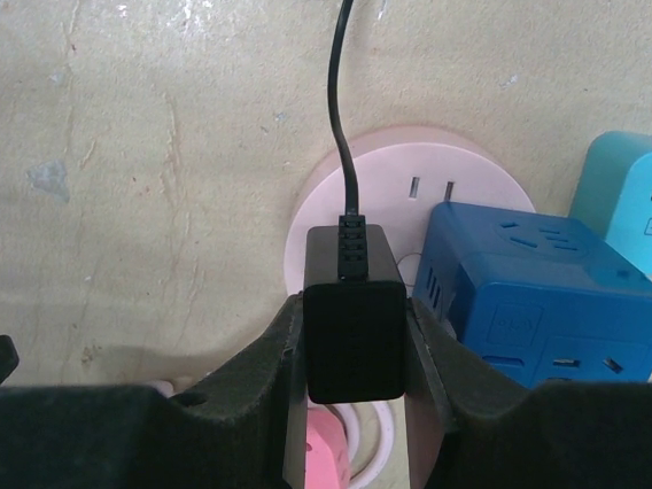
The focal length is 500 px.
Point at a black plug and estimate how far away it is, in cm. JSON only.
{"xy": [355, 303], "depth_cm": 12.4}
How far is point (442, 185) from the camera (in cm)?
19.2
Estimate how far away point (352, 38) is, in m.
0.185
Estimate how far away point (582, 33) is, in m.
0.188
